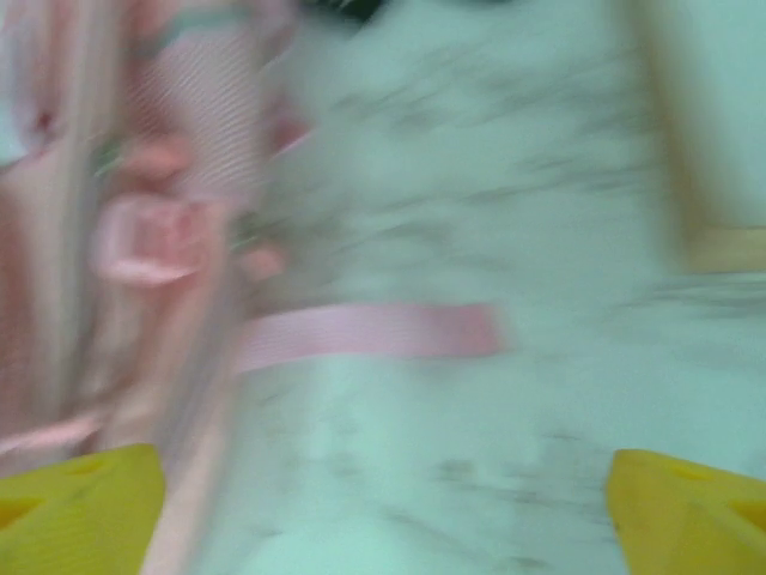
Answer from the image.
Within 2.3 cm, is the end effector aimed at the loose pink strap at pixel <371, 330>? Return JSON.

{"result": false}

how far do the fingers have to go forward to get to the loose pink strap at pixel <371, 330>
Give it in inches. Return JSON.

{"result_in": 6}

